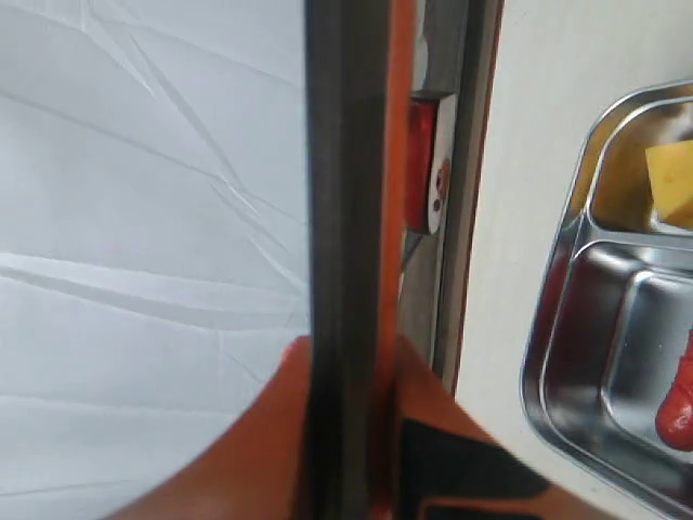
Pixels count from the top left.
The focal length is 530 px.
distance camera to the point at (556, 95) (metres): 0.49
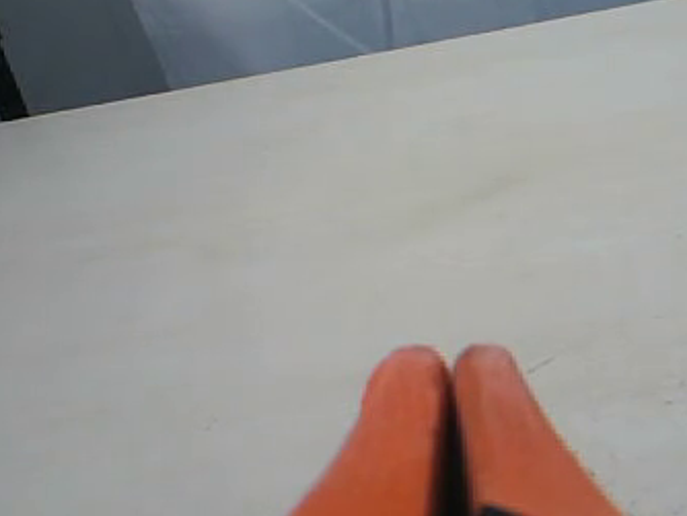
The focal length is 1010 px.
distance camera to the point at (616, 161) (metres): 0.52
